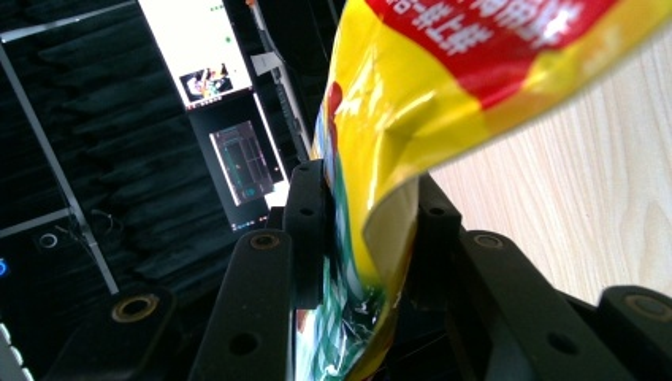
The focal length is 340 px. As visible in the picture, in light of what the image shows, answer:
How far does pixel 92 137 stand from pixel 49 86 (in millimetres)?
357

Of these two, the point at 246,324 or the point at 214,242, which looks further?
the point at 214,242

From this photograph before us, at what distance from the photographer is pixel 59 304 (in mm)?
2084

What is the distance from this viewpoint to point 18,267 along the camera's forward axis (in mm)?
2034

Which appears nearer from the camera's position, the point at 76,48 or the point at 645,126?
the point at 645,126

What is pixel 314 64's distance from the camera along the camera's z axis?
3.651ft

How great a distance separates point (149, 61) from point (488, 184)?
2.111 metres

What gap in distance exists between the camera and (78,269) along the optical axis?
6.770 feet

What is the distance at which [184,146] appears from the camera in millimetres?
2032

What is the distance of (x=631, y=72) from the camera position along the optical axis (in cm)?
20.8

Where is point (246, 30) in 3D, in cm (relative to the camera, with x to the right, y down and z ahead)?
(-41.6, -75.5, 162.4)

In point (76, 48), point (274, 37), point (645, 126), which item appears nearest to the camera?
point (645, 126)

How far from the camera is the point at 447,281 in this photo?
0.276 feet

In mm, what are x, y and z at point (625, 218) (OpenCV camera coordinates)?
(211, 20, 246)

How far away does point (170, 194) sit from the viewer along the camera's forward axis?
2069 mm

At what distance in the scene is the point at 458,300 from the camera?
0.254ft

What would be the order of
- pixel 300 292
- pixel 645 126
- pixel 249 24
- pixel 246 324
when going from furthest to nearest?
pixel 249 24 > pixel 645 126 > pixel 300 292 > pixel 246 324

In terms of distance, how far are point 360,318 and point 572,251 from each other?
1.034ft

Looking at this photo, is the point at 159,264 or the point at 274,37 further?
the point at 159,264

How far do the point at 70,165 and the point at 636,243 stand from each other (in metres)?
2.510

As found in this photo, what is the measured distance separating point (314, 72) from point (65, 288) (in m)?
2.085

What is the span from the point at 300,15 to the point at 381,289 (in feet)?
3.907

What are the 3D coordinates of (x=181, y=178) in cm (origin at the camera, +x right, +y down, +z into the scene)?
(-91.7, -6.9, 205.9)
